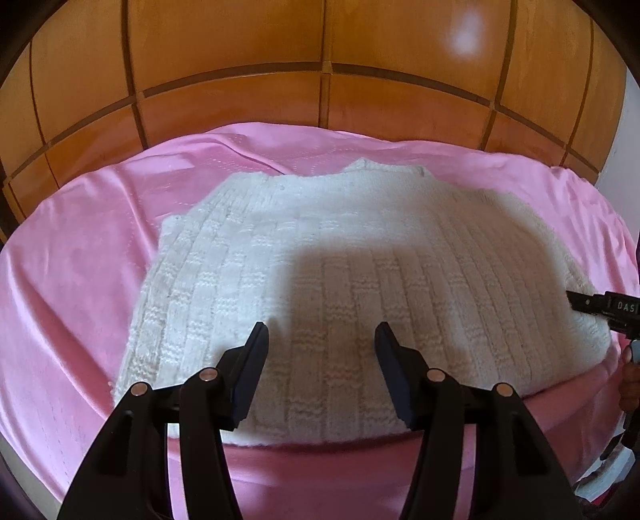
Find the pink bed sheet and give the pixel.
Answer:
[72, 280]

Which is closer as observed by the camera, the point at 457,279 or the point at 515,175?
the point at 457,279

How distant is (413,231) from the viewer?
185 mm

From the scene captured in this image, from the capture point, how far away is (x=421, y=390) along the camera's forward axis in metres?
0.070

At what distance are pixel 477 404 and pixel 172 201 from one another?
1.071 feet

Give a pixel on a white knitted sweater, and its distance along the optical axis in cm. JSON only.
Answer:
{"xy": [360, 256], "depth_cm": 16.5}

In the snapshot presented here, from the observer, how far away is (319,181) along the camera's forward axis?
0.235m

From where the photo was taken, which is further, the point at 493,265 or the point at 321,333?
the point at 493,265

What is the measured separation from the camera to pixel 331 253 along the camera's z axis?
16.8 cm

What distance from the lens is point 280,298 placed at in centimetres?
14.4

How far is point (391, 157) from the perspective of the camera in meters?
0.343

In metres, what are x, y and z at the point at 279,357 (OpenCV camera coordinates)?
(-0.020, 0.047, 0.121)

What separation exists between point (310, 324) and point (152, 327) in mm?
101

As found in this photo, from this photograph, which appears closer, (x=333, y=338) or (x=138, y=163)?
(x=333, y=338)

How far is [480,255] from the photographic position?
16.8 cm

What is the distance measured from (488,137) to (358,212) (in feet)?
1.636

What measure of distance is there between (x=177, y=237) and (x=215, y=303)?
84 millimetres

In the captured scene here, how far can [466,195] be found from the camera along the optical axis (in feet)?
0.788

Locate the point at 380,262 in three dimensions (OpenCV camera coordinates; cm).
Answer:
(4.2, -0.4, 16.2)
